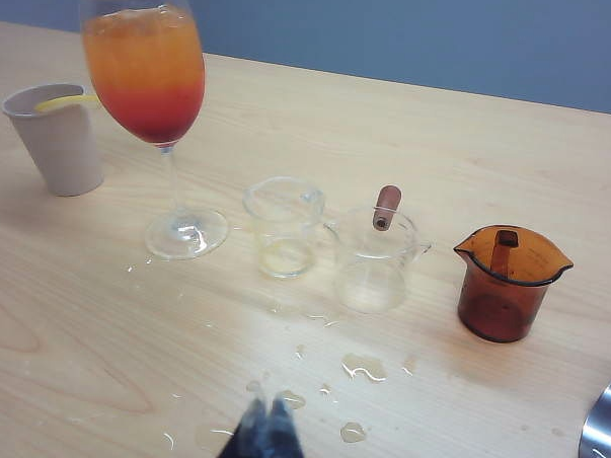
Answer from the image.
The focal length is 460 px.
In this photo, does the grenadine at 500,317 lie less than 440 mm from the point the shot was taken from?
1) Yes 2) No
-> 1)
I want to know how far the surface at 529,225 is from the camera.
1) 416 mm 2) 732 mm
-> 1)
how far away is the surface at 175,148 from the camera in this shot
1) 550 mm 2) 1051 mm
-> 1)
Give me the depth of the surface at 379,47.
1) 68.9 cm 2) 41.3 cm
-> 1)
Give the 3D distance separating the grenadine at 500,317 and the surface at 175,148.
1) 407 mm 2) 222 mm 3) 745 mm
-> 1)
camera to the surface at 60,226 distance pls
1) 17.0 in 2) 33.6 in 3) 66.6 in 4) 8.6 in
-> 1)
